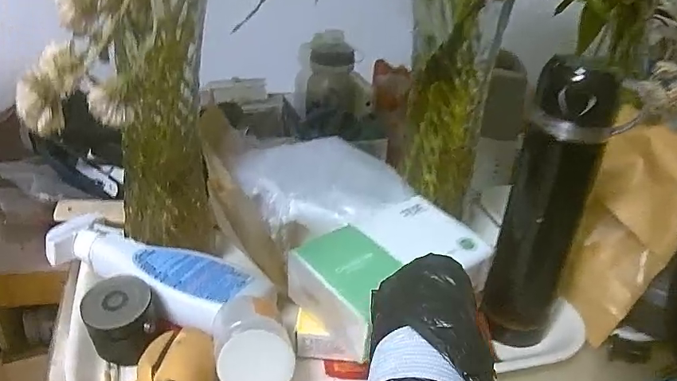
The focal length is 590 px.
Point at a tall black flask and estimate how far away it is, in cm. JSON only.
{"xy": [575, 97], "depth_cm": 38.1}
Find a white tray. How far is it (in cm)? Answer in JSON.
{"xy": [84, 367], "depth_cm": 36.8}
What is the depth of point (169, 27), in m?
0.40
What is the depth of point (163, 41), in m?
0.40
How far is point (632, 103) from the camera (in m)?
0.51
